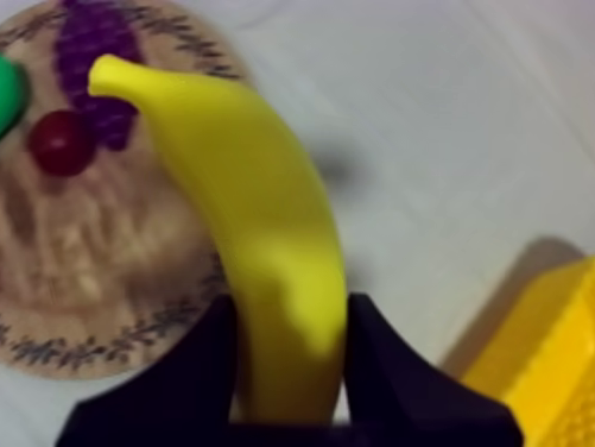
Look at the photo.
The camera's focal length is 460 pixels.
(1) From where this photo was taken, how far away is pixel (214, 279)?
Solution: Pixel (214, 279) sits about 31.7 centimeters away.
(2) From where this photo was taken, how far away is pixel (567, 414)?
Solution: Pixel (567, 414) sits about 36.2 centimeters away.
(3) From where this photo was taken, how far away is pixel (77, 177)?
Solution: Pixel (77, 177) sits about 31.6 centimeters away.
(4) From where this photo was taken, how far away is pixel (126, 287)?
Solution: Pixel (126, 287) sits about 31.2 centimeters away.
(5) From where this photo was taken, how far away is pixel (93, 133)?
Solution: Pixel (93, 133) sits about 29.9 centimeters away.
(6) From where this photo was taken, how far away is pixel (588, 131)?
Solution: Pixel (588, 131) sits about 40.4 centimeters away.
